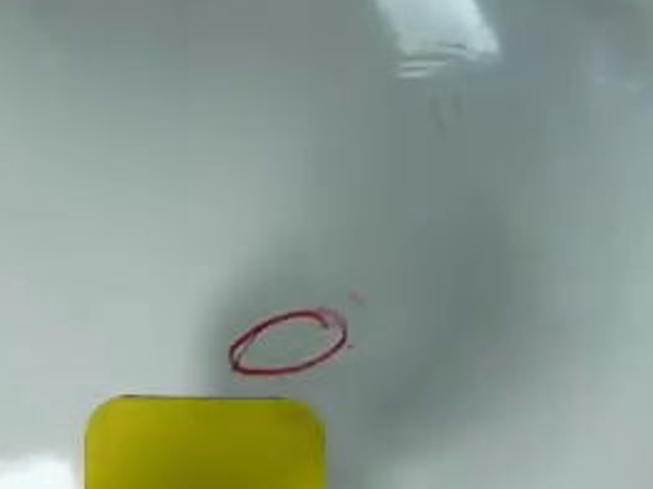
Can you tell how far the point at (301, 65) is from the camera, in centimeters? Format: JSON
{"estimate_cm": 20}
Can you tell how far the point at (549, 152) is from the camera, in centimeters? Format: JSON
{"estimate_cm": 22}
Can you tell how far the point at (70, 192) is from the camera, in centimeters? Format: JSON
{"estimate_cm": 17}
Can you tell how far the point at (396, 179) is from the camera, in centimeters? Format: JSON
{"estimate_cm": 20}
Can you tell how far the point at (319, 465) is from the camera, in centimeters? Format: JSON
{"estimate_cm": 9}
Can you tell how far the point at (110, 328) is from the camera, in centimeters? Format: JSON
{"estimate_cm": 17}
